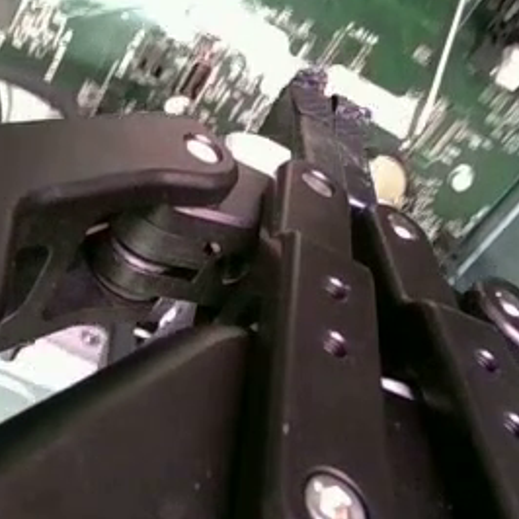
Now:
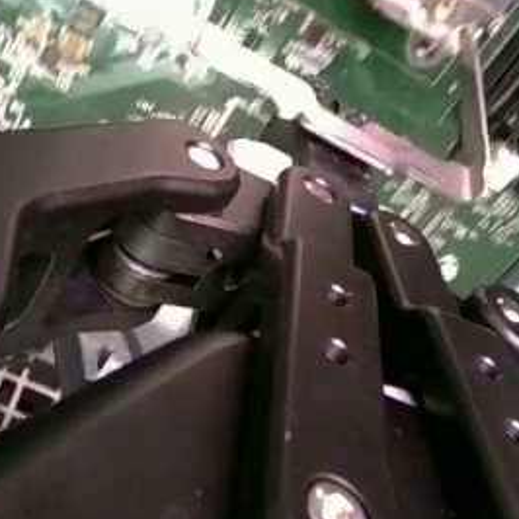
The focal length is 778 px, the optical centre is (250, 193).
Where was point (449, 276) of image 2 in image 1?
[464, 185]
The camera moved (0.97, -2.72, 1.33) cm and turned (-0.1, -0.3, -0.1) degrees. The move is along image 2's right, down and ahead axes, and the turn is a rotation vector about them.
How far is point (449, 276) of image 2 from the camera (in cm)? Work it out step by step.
In image 1: (464, 185)
Lens distortion: small
Corrected for the turn = (464, 185) rotated by (0.1, 0.3, 0.1) degrees = (468, 184)
Disparity in y = 184 - 276 = -92 px
Pixels from centre = 184 - 193 = -9 px
Depth = (focal length * move down - pixels from centre * move ahead) / disparity = (778 * (-2.72) - (-9) * 1.33) / (-92) = (-2116.16 - (-11.97)) / (-92) = -2104.19 / (-92) = 22.9 cm
